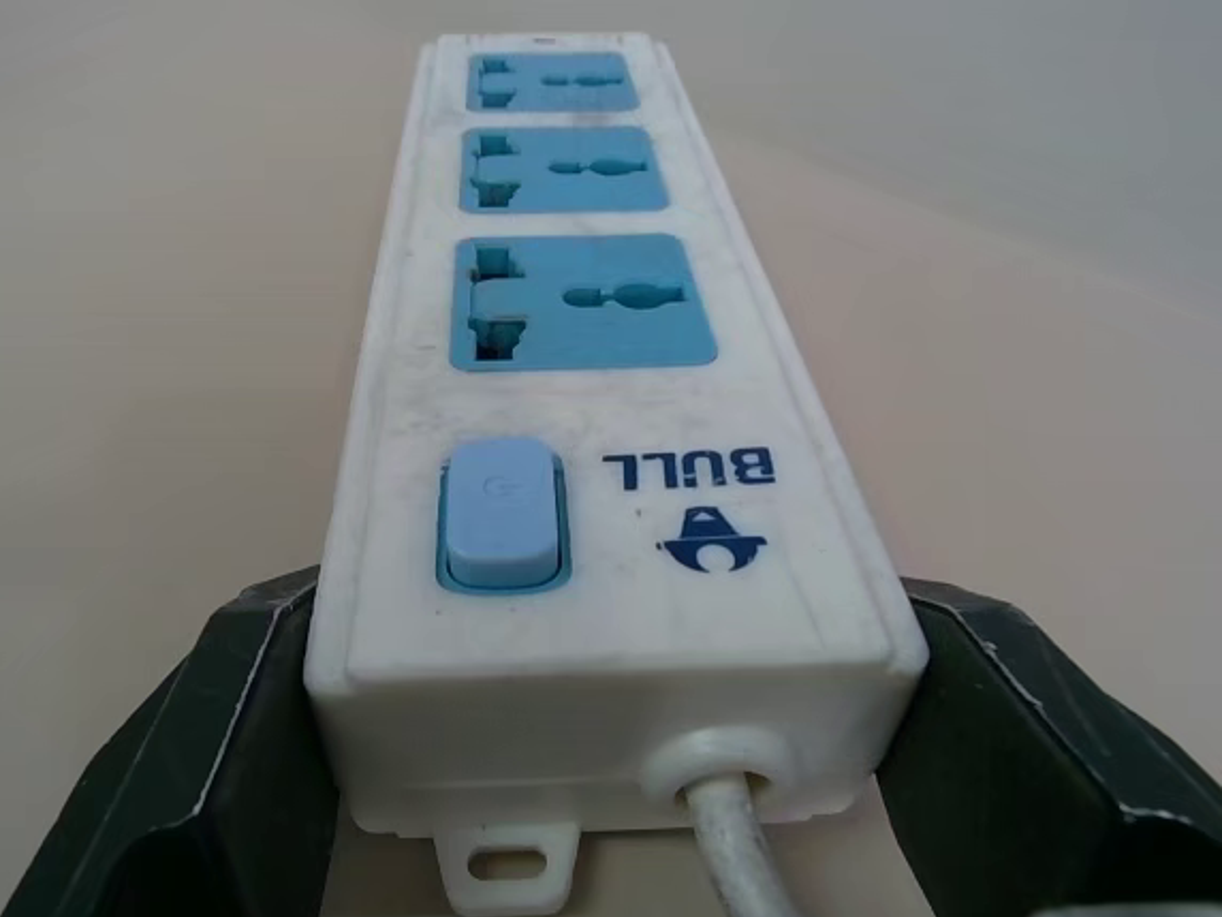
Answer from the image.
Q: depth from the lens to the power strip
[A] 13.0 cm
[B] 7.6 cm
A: B
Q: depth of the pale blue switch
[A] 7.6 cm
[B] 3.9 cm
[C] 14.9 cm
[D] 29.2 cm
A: A
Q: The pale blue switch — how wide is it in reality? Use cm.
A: 1.0 cm.
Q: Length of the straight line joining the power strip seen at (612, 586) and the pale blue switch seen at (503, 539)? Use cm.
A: 1.1 cm.
